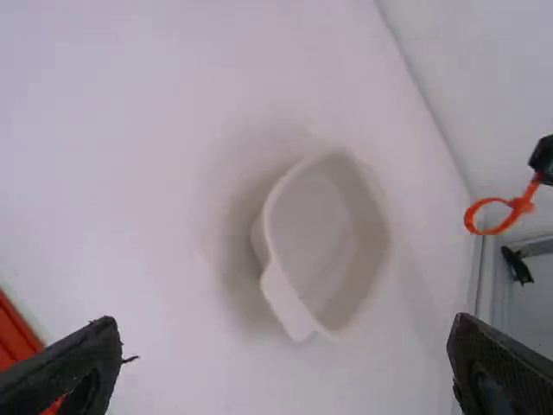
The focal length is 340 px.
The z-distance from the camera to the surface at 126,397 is 0.19 meters.
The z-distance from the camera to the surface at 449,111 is 0.82 meters.
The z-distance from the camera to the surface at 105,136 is 0.22 meters.
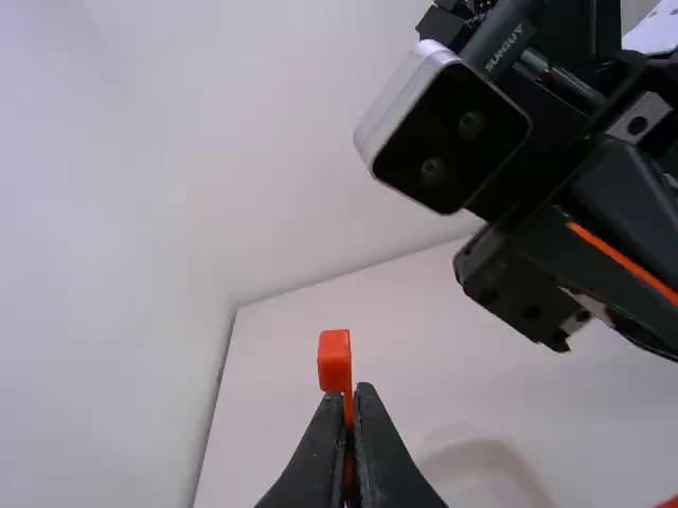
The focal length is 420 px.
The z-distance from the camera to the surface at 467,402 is 0.56 meters.
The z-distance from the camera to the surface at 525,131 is 0.13 meters.
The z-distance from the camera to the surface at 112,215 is 0.62 meters.
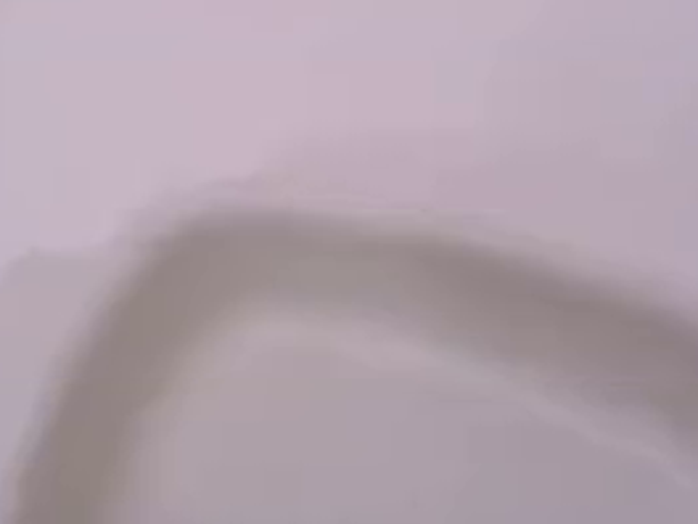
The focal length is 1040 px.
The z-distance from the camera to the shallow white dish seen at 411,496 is 0.27 meters.
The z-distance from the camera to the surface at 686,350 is 0.27 meters.
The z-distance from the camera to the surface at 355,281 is 0.28 meters.
